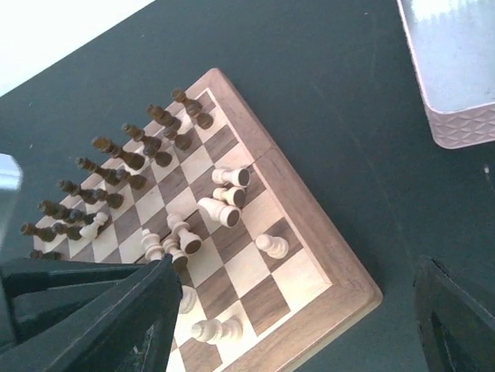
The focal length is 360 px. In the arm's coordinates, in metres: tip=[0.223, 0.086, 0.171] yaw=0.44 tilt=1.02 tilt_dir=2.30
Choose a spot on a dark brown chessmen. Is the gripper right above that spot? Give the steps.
Dark brown chessmen: pixel (103, 145)
Where the gripper would land: (401, 319)
Error right in the picture: about -0.242 m
Error up in the picture: about 0.152 m
Picture right, in the arm's axes = (cos(yaw), sin(yaw)) = (cos(0.44), sin(0.44)) = (0.905, 0.426)
Picture up, in the arm's axes = (-sin(yaw), cos(yaw)) = (-0.426, 0.905)
Move = error right * picture right + error up * picture up = -0.242 * (0.905, 0.426) + 0.152 * (-0.426, 0.905) = (-0.284, 0.034) m
New position = tip + move = (0.223, 0.086) + (-0.284, 0.034) = (-0.061, 0.120) m
Length of the move = sqrt((-0.284)^2 + 0.034^2) = 0.286 m
Lined up (within 0.02 m)? 0.286 >= 0.02, so no
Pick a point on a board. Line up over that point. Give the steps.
Board: pixel (295, 301)
Where the gripper would land: (401, 319)
Error right in the picture: about -0.064 m
Error up in the picture: about 0.011 m
Picture right, in the arm's axes = (cos(yaw), sin(yaw)) = (cos(0.44), sin(0.44)) = (0.905, 0.426)
Picture up, in the arm's axes = (-sin(yaw), cos(yaw)) = (-0.426, 0.905)
Move = error right * picture right + error up * picture up = -0.064 * (0.905, 0.426) + 0.011 * (-0.426, 0.905) = (-0.063, -0.017) m
New position = tip + move = (0.223, 0.086) + (-0.063, -0.017) = (0.160, 0.069) m
Length of the move = sqrt((-0.063)^2 + (-0.017)^2) = 0.065 m
Lined up before moving (within 0.02 m)? 0.065 >= 0.02, so no
